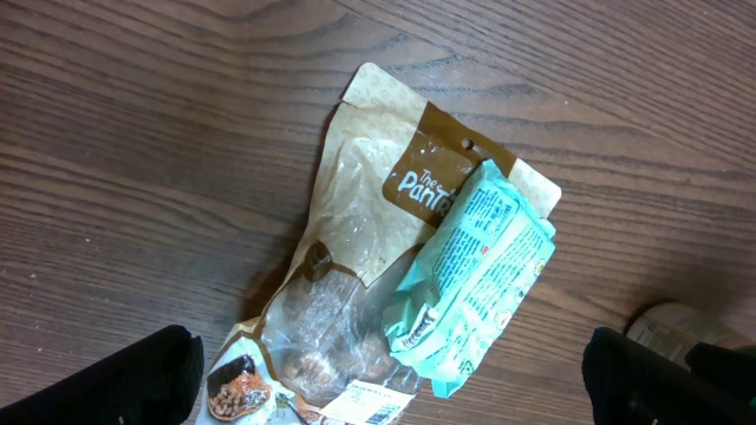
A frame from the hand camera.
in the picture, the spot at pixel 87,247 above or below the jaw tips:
above
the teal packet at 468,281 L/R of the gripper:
right
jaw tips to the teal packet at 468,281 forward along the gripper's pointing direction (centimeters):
10.5
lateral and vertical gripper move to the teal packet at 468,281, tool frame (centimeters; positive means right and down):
(5.0, 5.7)
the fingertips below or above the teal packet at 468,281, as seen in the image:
below
